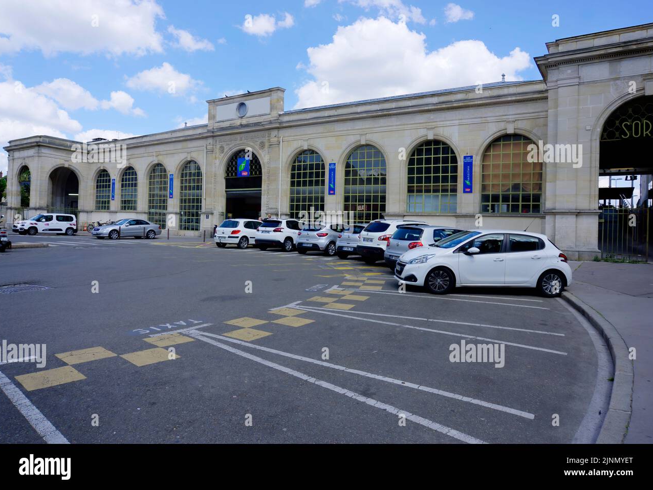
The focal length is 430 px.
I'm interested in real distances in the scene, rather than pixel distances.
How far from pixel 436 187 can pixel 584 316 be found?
19.8m

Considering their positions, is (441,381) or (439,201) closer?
(441,381)

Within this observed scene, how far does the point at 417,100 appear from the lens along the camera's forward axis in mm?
27506

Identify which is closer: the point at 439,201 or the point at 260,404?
the point at 260,404

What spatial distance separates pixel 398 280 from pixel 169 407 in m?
8.07

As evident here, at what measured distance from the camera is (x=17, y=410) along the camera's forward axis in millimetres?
3622

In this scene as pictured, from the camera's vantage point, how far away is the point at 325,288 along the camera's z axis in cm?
1087

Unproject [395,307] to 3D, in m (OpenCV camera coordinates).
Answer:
(1.37, 1.24, 8.46)

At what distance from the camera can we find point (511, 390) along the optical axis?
4.46 meters

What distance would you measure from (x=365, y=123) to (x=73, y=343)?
26622 mm

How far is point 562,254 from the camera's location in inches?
412

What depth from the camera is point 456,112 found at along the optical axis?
26.4 m

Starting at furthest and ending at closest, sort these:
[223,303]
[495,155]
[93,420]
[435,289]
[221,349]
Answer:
1. [495,155]
2. [435,289]
3. [223,303]
4. [221,349]
5. [93,420]

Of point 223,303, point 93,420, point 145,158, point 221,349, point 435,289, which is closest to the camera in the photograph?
point 93,420

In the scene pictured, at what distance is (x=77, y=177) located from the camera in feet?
167

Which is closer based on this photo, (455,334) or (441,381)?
(441,381)

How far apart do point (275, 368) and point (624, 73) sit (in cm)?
2059

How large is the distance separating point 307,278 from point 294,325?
5.62m

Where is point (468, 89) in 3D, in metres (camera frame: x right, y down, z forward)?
(8.70, -9.56, 26.13)

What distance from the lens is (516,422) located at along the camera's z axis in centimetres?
372

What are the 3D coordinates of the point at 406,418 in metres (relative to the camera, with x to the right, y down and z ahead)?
(0.69, 1.51, 3.70)

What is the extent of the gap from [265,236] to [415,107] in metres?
13.3

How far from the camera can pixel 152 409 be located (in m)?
3.71
